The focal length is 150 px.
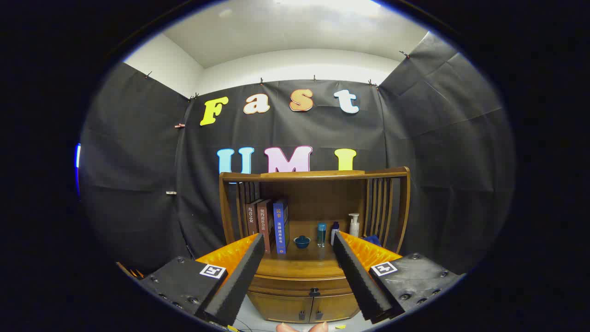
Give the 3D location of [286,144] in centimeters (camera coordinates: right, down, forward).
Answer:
(-8.5, -21.9, 102.7)

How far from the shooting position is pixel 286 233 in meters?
0.595

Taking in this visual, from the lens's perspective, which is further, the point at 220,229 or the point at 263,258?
the point at 220,229

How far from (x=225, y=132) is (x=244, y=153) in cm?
28.4

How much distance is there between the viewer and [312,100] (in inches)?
41.88

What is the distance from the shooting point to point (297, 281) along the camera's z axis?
1.176ft

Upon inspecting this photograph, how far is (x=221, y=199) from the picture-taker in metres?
0.390

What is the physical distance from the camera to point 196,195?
103.8 centimetres

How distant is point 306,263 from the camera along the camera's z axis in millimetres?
468

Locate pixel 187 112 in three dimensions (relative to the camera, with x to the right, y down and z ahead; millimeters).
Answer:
(-1124, -693, 1113)

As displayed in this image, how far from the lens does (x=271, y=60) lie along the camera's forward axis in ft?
4.047

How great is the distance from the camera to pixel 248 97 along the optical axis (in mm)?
1103

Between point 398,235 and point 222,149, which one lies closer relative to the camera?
point 398,235

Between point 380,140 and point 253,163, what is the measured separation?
941mm

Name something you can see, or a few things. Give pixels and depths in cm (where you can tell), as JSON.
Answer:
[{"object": "white wall", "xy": [295, 64], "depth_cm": 119.2}, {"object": "pale ceiling", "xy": [286, 32]}]

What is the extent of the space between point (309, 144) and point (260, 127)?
402 mm

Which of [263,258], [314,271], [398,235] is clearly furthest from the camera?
[263,258]

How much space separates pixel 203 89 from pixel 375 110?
1798mm
